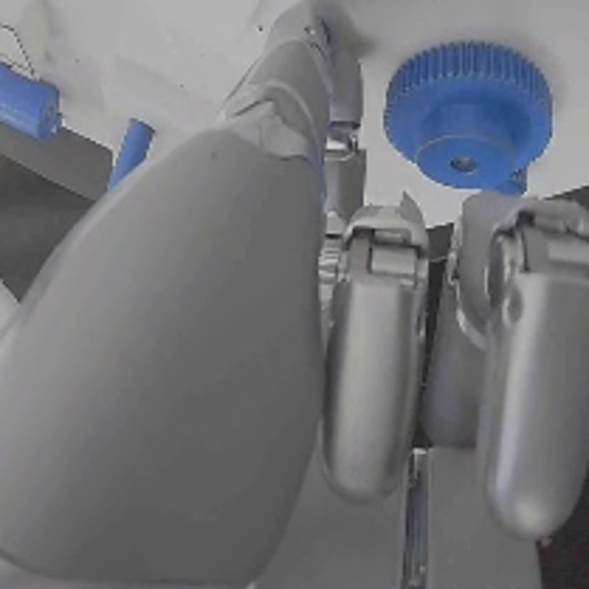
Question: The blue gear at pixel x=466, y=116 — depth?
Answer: It's roughly 11.6cm from the lens.

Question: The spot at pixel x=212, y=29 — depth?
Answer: It's roughly 11.9cm from the lens.

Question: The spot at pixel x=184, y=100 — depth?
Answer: It's roughly 17.3cm from the lens.

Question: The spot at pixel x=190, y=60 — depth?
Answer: It's roughly 14.9cm from the lens.

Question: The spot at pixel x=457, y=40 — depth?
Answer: It's roughly 10.8cm from the lens.

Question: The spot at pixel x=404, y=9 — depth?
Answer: It's roughly 10.5cm from the lens.

